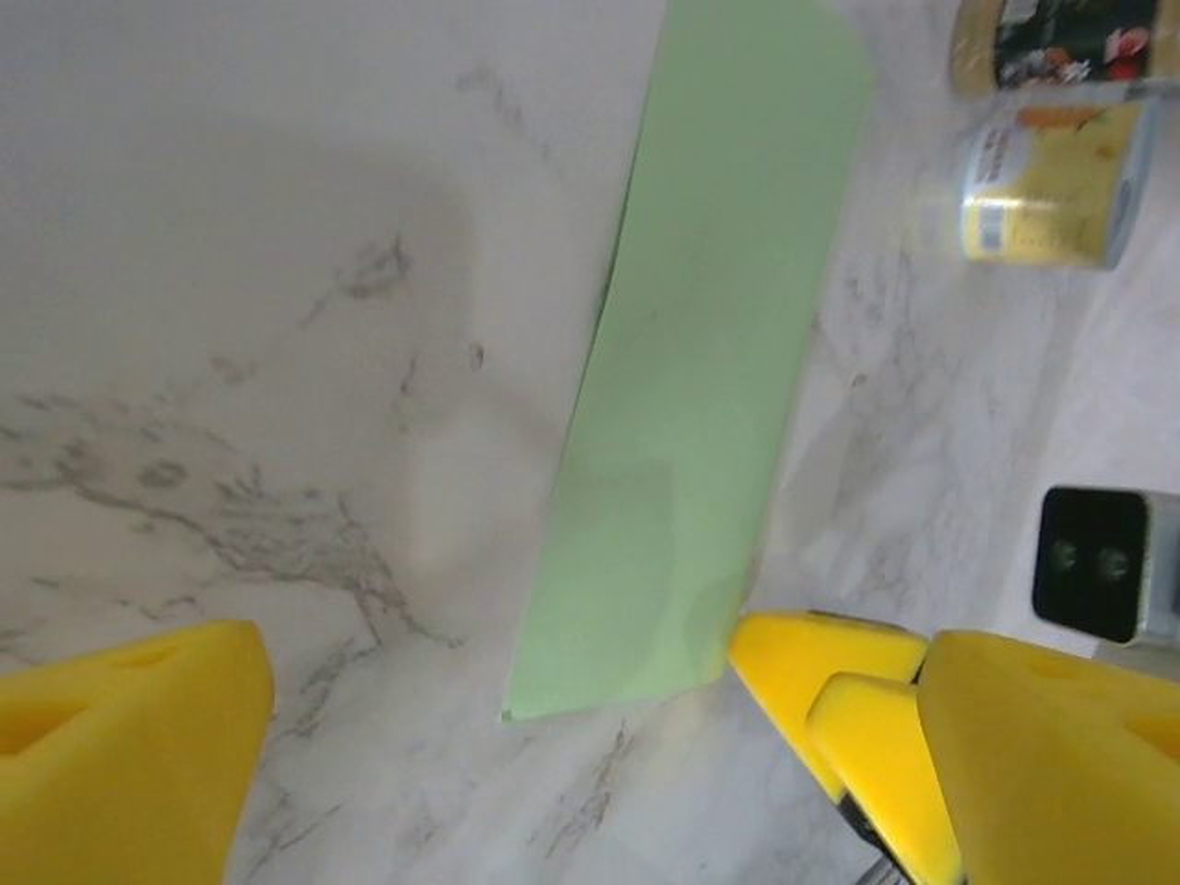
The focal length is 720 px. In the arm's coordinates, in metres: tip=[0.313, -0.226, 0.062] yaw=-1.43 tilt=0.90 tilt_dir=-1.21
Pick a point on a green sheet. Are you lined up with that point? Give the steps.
Green sheet: pixel (760, 91)
Going straight down, the gripper lands at: (362, 542)
Error right in the picture ≈ 0.128 m
Error up in the picture ≈ 0.083 m
Picture right, in the arm's axes = (cos(yaw), sin(yaw)) = (cos(-1.43), sin(-1.43)) = (0.140, -0.990)
Picture up, in the arm's axes = (-sin(yaw), cos(yaw)) = (0.990, 0.140)
Move = error right · picture right + error up · picture up = 0.128 · (0.140, -0.990) + 0.083 · (0.990, 0.140) = (0.100, -0.115) m
Target = tip + move = (0.313, -0.226) + (0.100, -0.115) = (0.413, -0.341) m
Length of the move = √(0.100² + (-0.115)²) = 0.152 m
Lined up (within 0.02 m)? 0.152 ≥ 0.02, so no
